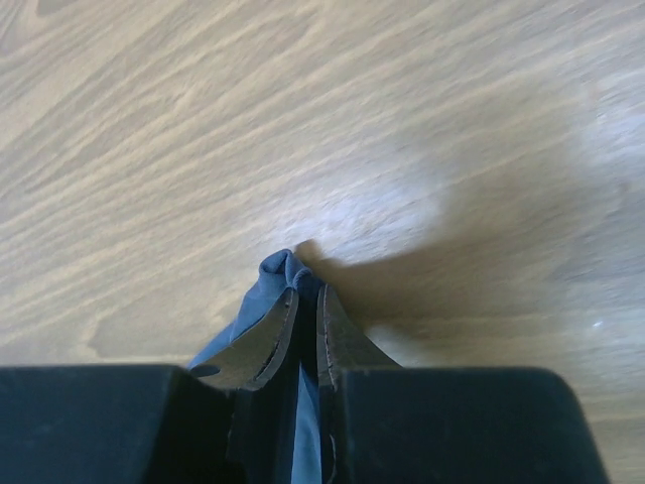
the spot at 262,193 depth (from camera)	15.8 cm
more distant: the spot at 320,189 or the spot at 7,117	The spot at 7,117
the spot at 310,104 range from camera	14.2 cm
